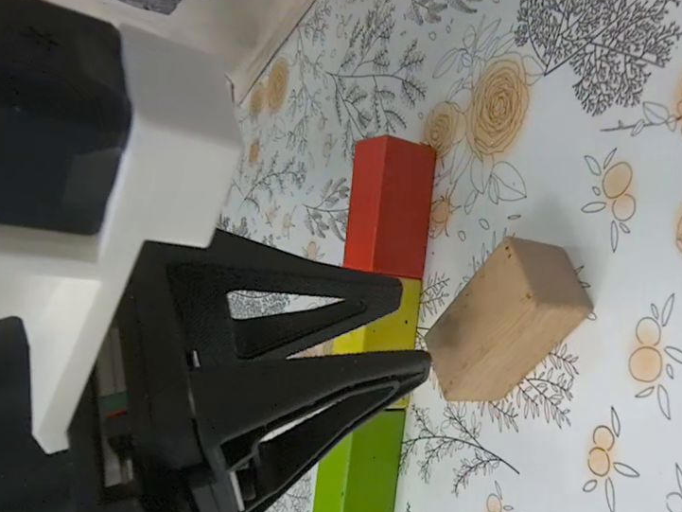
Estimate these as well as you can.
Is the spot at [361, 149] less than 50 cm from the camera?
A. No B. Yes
B. Yes
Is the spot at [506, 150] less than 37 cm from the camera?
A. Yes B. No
A. Yes
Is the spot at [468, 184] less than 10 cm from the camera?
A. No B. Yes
A. No
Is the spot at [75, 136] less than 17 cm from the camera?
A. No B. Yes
B. Yes
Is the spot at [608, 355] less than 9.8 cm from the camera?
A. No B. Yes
A. No
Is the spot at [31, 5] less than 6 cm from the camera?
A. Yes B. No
B. No
